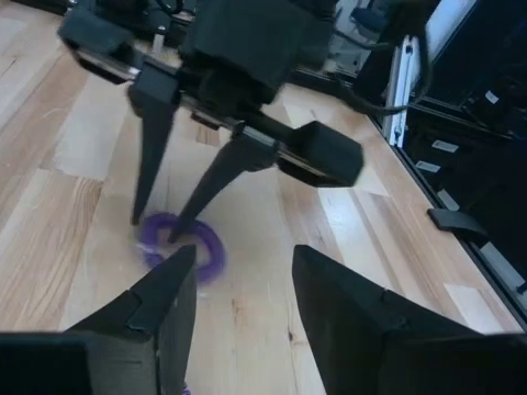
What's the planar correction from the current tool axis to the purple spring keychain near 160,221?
Left 4.5 cm / down 3.3 cm.
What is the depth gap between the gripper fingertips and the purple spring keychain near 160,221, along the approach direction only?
Around 10.9 cm.
